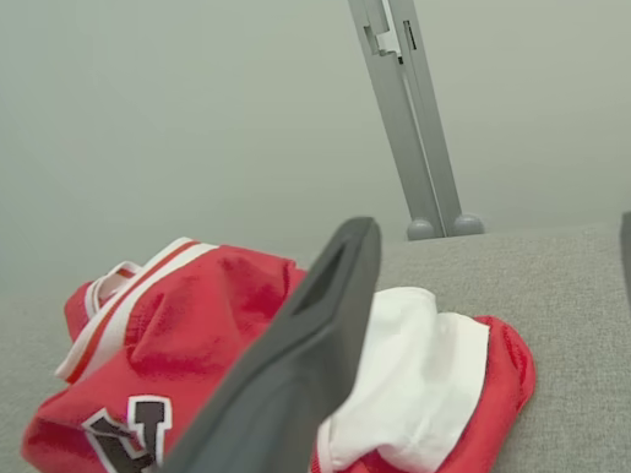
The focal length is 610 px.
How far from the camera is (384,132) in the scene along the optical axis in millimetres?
778

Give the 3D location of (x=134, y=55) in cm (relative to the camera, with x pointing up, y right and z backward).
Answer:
(24.0, -23.2, -86.8)

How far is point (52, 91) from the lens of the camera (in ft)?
3.121

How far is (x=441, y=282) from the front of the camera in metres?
0.418

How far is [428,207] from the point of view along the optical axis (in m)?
0.807

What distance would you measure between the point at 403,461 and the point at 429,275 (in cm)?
20.7

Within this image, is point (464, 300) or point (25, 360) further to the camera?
point (25, 360)

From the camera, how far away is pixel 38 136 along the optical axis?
100.4 centimetres

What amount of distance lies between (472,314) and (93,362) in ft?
0.671

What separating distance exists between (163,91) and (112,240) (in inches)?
11.26

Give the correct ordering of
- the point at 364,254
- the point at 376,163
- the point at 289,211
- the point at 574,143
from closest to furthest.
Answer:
1. the point at 364,254
2. the point at 574,143
3. the point at 376,163
4. the point at 289,211

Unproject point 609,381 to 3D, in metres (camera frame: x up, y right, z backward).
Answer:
(-0.074, 0.143, -0.281)

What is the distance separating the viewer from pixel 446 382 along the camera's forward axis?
26.2 cm

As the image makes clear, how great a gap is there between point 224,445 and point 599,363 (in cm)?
27.2

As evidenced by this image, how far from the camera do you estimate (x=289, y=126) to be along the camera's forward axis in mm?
828

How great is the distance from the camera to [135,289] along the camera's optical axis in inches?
10.92

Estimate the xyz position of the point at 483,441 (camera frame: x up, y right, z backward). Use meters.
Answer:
(-0.086, 0.069, -0.249)

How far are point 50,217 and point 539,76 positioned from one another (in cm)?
79.2

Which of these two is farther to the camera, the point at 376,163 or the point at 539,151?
the point at 376,163

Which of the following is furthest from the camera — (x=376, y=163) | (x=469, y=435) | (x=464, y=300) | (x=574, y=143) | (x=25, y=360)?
(x=376, y=163)

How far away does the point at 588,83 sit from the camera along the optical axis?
63.8 cm

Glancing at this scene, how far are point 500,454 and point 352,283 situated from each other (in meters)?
0.211

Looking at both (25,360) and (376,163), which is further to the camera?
(376,163)
